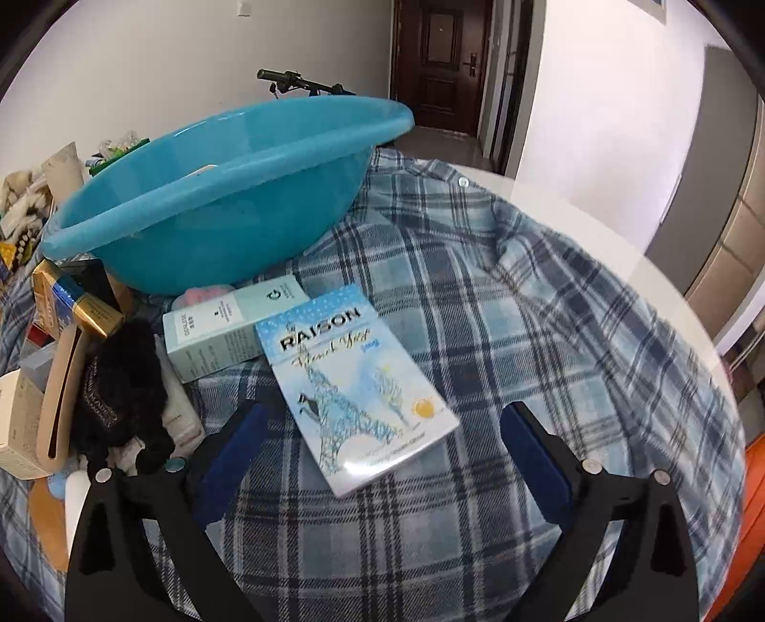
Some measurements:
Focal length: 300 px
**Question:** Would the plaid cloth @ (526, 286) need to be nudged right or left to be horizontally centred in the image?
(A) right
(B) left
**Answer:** B

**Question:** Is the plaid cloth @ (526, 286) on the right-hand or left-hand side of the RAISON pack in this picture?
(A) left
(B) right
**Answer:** B

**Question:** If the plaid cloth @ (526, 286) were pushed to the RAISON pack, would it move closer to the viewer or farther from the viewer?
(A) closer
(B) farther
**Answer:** A

